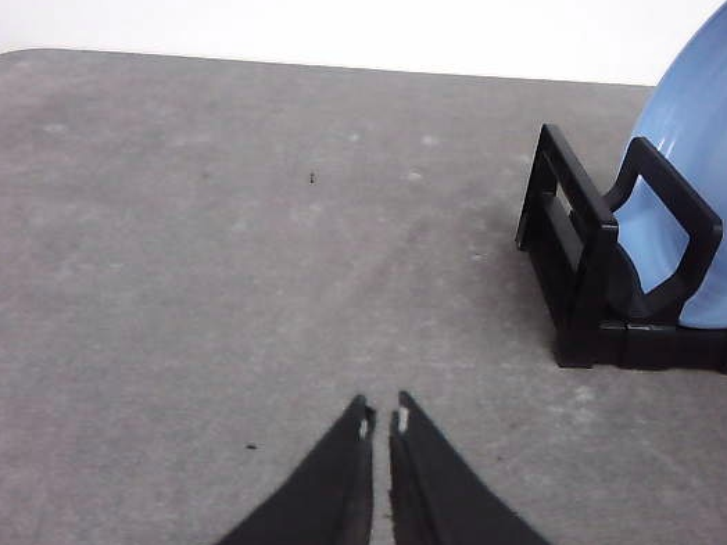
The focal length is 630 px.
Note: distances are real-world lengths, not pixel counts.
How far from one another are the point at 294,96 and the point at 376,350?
1.254ft

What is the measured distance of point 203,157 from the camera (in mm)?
494

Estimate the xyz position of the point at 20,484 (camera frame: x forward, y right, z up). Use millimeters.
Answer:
(242, -128, -79)

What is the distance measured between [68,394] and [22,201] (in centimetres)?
19.4

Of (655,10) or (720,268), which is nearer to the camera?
(720,268)

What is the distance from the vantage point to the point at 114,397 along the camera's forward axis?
0.920ft

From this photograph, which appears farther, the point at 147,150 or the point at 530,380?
the point at 147,150

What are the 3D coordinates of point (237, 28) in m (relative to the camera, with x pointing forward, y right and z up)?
(0.690, -0.137, 0.266)

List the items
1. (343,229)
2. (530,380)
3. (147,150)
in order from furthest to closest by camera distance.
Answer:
(147,150), (343,229), (530,380)

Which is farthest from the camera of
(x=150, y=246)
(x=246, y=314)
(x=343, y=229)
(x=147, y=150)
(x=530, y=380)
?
(x=147, y=150)

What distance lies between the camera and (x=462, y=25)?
2.230ft

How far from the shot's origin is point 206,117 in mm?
563

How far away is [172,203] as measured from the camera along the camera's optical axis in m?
0.429

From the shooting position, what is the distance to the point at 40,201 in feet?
1.380

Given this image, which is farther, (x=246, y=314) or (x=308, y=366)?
(x=246, y=314)

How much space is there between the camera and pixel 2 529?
22.6 centimetres

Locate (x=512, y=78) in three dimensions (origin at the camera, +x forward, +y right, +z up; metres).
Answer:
(0.711, 0.170, 0.221)

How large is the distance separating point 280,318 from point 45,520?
13.9 cm

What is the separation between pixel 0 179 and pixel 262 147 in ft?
0.611

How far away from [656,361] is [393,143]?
30.0 cm

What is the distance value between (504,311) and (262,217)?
0.564 feet

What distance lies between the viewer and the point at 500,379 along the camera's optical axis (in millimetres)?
299

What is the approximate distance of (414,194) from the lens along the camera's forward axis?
0.458 metres
